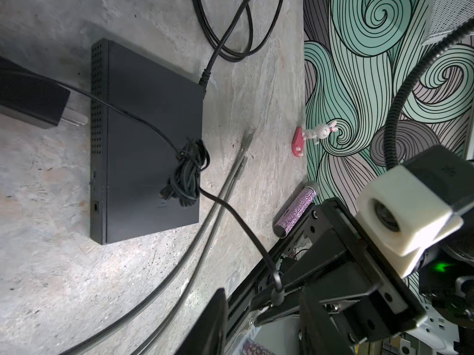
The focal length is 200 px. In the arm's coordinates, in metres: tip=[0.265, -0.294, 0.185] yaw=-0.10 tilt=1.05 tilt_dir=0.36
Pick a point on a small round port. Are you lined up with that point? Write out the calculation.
Small round port: pixel (96, 207)
Where the gripper would land if it went straight down: (115, 238)
Gap right in the picture ~ -0.008 m
Gap up in the picture ~ 0.026 m
Picture right, in the arm's axes = (cos(yaw), sin(yaw)) = (cos(-0.10), sin(-0.10)) = (0.995, -0.100)
Picture up, in the arm's axes = (-sin(yaw), cos(yaw)) = (0.100, 0.995)
Move = gap right * picture right + gap up * picture up = -0.008 * (0.995, -0.100) + 0.026 * (0.100, 0.995) = (-0.005, 0.027) m
New position = tip + move = (0.265, -0.294) + (-0.005, 0.027) = (0.260, -0.267) m
Distance to move = sqrt((-0.005)**2 + 0.027**2) = 0.027 m
Lined up (within 0.02 m)? 0.027 >= 0.02, so no
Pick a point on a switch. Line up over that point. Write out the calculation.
Switch: pixel (146, 145)
Where the gripper would land if it went straight down: (115, 238)
Gap right in the picture ~ 0.029 m
Gap up in the picture ~ 0.078 m
Picture right, in the arm's axes = (cos(yaw), sin(yaw)) = (cos(-0.10), sin(-0.10)) = (0.995, -0.100)
Picture up, in the arm's axes = (-sin(yaw), cos(yaw)) = (0.100, 0.995)
Move = gap right * picture right + gap up * picture up = 0.029 * (0.995, -0.100) + 0.078 * (0.100, 0.995) = (0.037, 0.075) m
New position = tip + move = (0.265, -0.294) + (0.037, 0.075) = (0.302, -0.219) m
Distance to move = sqrt(0.037**2 + 0.075**2) = 0.084 m
Lined up before moving (within 0.02 m)? 0.084 >= 0.02, so no
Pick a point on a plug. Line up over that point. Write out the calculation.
Plug: pixel (276, 294)
Where the gripper would land if it went straight down: (115, 238)
Gap right in the picture ~ 0.036 m
Gap up in the picture ~ -0.020 m
Picture right, in the arm's axes = (cos(yaw), sin(yaw)) = (cos(-0.10), sin(-0.10)) = (0.995, -0.100)
Picture up, in the arm's axes = (-sin(yaw), cos(yaw)) = (0.100, 0.995)
Move = gap right * picture right + gap up * picture up = 0.036 * (0.995, -0.100) + (-0.020) * (0.100, 0.995) = (0.034, -0.024) m
New position = tip + move = (0.265, -0.294) + (0.034, -0.024) = (0.299, -0.318) m
Distance to move = sqrt(0.034**2 + (-0.024)**2) = 0.042 m
Lined up before moving (within 0.02 m)? 0.042 >= 0.02, so no
